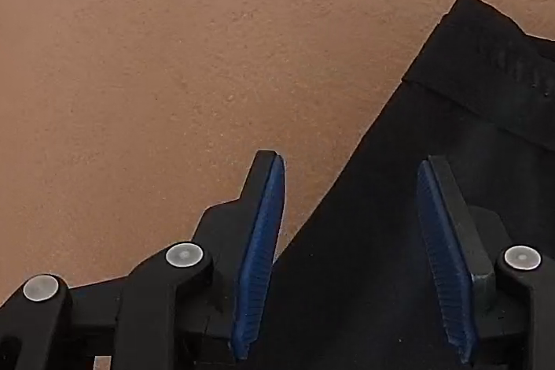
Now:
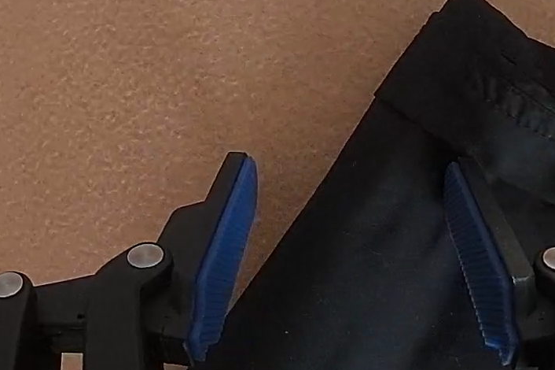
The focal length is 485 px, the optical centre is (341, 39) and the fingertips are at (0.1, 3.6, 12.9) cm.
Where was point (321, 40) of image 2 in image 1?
[367, 54]
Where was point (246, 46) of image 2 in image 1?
[312, 62]
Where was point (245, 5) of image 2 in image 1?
[313, 34]
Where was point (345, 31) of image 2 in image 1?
[384, 46]
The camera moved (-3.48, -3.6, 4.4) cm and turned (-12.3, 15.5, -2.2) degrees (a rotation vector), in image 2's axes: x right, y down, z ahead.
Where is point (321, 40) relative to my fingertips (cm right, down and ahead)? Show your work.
Match in image 1: (367, 54)
Lens distortion: small
Corrected for the turn = (367, 54) rotated by (12.3, -15.5, 2.2) degrees = (234, -54)
Disparity in y = -54 − 40 = -94 px
Pixels from centre = -54 − 39 = -93 px
Depth = (focal length × move down − pixels from centre × move ahead) ÷ disparity = (485 × (-3.6) − (-93) × 4.4) ÷ (-94) = (-1746 − (-409.2)) ÷ (-94) = -1336.8 ÷ (-94) = 14.2 cm
Right of the camera = (x − centre x) × depth ÷ focal length = (321 − 341) × 14.2 ÷ 485 = -0.6 cm
Down from the camera = (y − centre y) × depth ÷ focal length = (40 − 39) × 14.2 ÷ 485 = 0.0 cm
From the fingertips = (right, down, depth) − fingertips = (-0.6, 0.0, 14.2) − (0.1, 3.6, 12.9) = (-0.7, -3.6, 1.3) cm
Would closing now pinch that exact spot? no
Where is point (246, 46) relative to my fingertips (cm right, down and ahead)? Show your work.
Match in image 1: (312, 62)
Lens distortion: small
Corrected for the turn = (312, 62) rotated by (12.3, -15.5, 2.2) degrees = (174, -49)
Disparity in y = -49 − 46 = -95 px
Pixels from centre = -49 − 39 = -88 px
Depth = (focal length × move down − pixels from centre × move ahead) ÷ disparity = (485 × (-3.6) − (-88) × 4.4) ÷ (-95) = (-1746 − (-387.2)) ÷ (-95) = -1358.8 ÷ (-95) = 14.3 cm
Right of the camera = (x − centre x) × depth ÷ focal length = (246 − 341) × 14.3 ÷ 485 = -2.8 cm
Down from the camera = (y − centre y) × depth ÷ focal length = (46 − 39) × 14.3 ÷ 485 = 0.2 cm
From the fingertips = (right, down, depth) − fingertips = (-2.8, 0.2, 14.3) − (0.1, 3.6, 12.9) = (-2.9, -3.4, 1.4) cm
Would closing now pinch that exact spot? no
